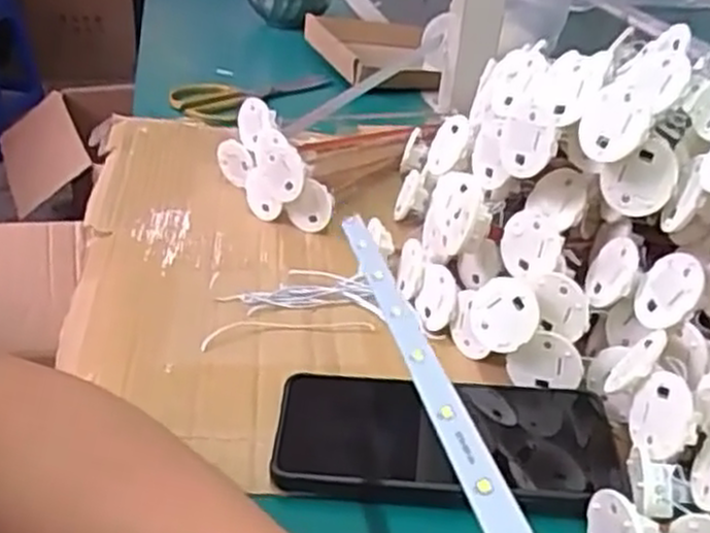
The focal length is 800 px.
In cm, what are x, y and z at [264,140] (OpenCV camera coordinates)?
(-7.0, -9.5, 61.6)

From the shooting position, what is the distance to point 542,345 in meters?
0.420

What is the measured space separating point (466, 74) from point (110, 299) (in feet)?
1.684

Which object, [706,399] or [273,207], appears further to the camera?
[273,207]

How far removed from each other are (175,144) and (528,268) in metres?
0.359

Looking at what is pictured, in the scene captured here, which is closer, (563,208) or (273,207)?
(563,208)

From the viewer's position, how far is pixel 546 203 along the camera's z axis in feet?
1.505

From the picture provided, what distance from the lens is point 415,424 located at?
0.393 m

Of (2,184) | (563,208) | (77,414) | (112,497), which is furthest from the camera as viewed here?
(2,184)

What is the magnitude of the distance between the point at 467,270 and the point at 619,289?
104mm

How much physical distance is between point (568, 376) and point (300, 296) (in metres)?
0.172

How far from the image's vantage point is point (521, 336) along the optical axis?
415mm

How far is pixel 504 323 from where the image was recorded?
423mm

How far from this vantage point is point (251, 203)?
59.7 centimetres

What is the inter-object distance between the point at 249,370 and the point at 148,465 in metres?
0.160

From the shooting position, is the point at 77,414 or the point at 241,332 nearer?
the point at 77,414

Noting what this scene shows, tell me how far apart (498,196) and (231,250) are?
0.199 metres

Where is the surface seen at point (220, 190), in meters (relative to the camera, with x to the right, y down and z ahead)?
(-0.108, -0.060, 0.636)

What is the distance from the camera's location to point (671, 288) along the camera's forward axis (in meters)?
0.396

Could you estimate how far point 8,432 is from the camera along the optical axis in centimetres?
30.7

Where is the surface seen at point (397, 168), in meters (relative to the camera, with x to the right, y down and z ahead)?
(0.035, -0.082, 0.686)

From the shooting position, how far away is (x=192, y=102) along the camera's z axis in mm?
813

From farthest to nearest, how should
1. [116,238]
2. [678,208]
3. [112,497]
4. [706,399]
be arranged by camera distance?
1. [116,238]
2. [678,208]
3. [706,399]
4. [112,497]
